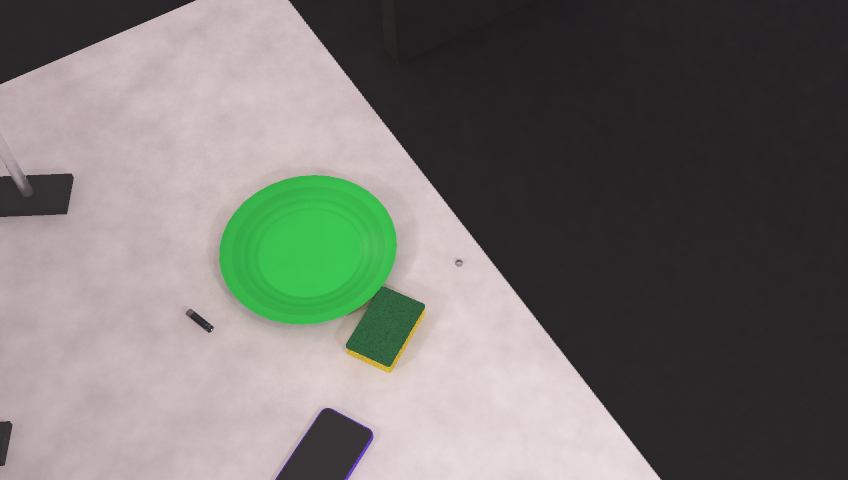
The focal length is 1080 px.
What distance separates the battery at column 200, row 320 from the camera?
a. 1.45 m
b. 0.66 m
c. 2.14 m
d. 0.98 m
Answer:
a
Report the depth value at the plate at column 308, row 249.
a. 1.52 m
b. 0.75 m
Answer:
a
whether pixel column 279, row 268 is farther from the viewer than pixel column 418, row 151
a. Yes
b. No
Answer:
b
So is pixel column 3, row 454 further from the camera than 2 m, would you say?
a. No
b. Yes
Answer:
a
